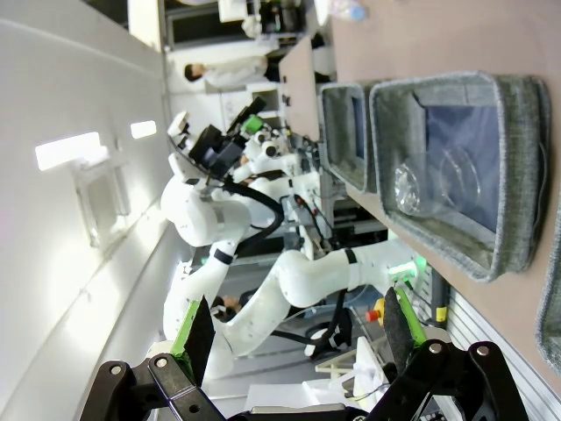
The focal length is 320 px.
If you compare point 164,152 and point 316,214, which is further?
point 164,152

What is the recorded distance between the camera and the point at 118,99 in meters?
3.27

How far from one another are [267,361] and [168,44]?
5539 millimetres

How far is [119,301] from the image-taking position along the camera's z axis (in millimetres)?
2725

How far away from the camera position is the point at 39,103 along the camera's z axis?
5.830 ft

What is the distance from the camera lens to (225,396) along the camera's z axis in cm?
303.6

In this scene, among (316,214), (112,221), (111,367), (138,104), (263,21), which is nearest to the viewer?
(111,367)

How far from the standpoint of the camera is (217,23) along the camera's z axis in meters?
5.25

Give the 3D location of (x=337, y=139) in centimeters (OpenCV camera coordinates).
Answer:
(15.6, -20.7, 85.1)

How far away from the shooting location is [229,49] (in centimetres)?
541.5

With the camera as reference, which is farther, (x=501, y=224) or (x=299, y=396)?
(x=299, y=396)

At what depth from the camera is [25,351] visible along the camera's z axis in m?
1.34

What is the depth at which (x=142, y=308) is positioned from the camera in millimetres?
3246

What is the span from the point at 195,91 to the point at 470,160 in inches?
229.95

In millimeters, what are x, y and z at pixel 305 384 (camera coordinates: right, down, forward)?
(114, 756, 1315)

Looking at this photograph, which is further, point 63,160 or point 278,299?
point 63,160

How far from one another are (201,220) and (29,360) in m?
1.70

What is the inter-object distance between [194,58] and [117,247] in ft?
13.32

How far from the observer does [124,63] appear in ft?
11.24

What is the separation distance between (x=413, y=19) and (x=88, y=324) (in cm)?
266.4

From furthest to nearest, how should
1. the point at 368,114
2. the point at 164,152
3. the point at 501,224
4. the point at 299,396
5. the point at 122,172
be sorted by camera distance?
1. the point at 164,152
2. the point at 122,172
3. the point at 299,396
4. the point at 368,114
5. the point at 501,224

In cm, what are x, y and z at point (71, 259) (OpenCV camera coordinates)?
(-157.3, 32.2, 206.5)

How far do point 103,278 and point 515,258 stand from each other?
2919 millimetres
